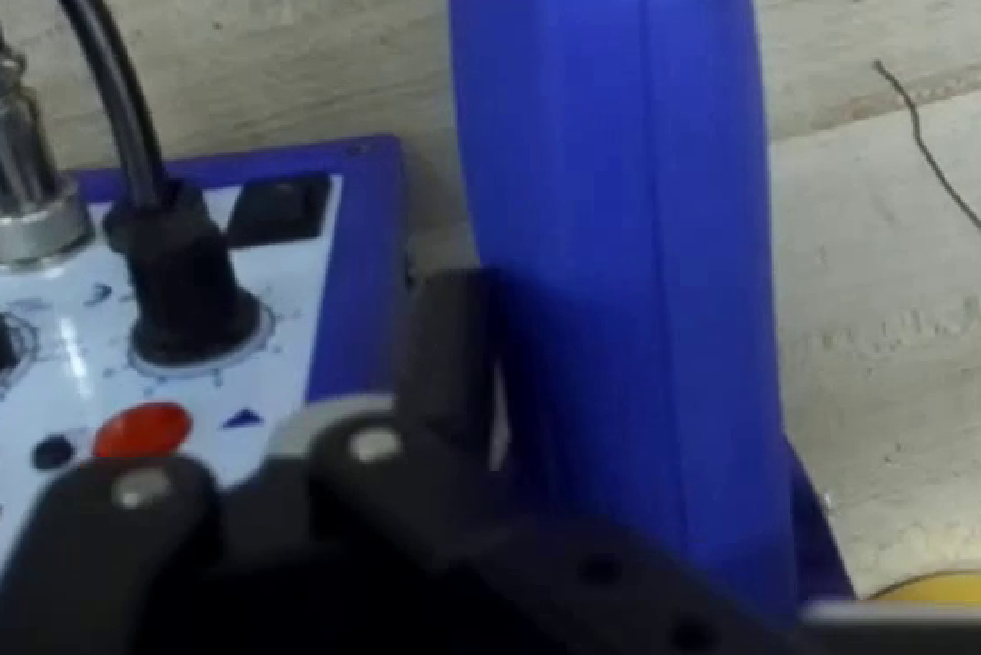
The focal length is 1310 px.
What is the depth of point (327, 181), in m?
0.22
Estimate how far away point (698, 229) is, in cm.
14.6
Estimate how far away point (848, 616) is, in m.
0.10
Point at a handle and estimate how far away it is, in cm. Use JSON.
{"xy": [610, 81], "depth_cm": 14.1}
